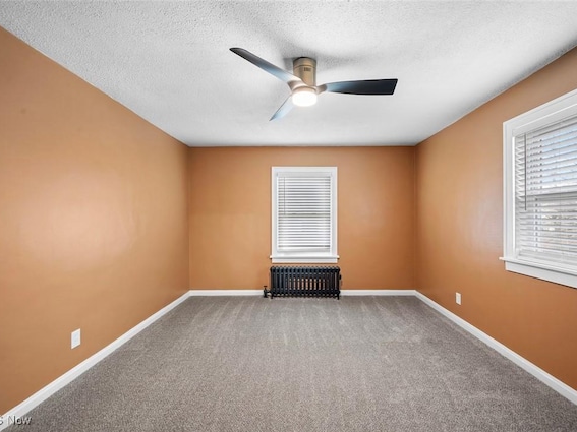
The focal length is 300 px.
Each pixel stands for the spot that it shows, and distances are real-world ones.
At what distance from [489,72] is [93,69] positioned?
3.20m

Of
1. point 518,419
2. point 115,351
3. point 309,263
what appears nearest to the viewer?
point 518,419

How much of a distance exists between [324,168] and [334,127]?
1131mm

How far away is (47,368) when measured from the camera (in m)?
2.25

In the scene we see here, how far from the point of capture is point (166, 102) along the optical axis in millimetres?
3086

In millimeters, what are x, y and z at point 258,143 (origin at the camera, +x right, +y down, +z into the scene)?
(-466, -1154, 4773)

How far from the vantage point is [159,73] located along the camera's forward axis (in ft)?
8.11

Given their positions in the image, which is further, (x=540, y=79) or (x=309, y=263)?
(x=309, y=263)

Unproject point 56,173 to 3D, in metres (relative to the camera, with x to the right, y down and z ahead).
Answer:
(-1.76, -0.32, 2.33)

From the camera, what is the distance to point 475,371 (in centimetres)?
245

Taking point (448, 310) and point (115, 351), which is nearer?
point (115, 351)

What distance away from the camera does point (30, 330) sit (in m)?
2.10

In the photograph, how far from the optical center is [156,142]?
3.93 m

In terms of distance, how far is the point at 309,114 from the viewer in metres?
3.40

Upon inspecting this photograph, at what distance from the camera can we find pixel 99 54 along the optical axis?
86.9 inches

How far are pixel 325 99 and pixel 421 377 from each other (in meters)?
2.66

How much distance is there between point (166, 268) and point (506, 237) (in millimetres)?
4060

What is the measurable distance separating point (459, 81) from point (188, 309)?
4.23 m

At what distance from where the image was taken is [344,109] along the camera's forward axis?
3.22m

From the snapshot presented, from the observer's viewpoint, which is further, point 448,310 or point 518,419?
point 448,310

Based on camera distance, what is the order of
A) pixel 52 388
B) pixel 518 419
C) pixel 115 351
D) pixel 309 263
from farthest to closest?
1. pixel 309 263
2. pixel 115 351
3. pixel 52 388
4. pixel 518 419

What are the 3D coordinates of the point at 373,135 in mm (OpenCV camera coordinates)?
(1245, -1165, 4266)

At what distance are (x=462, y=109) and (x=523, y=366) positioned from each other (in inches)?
101
